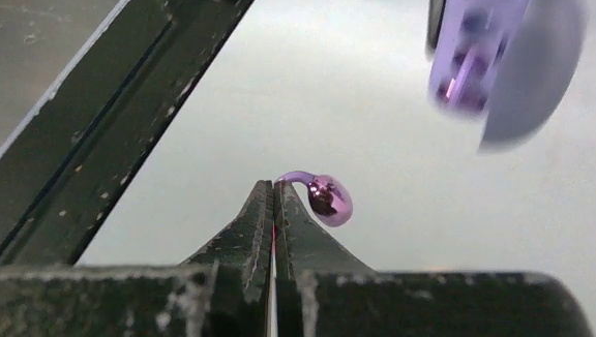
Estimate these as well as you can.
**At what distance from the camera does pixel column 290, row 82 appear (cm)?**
Pixel column 290, row 82 is at a depth of 41.1 cm.

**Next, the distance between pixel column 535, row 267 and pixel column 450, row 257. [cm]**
Straight-line distance, pixel column 535, row 267 to pixel column 450, row 257: 6.1 cm.

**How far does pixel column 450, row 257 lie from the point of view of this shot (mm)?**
From the lens, pixel column 450, row 257 is about 347 mm away.

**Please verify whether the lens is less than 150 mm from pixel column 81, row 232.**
no

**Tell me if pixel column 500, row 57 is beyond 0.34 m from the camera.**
no

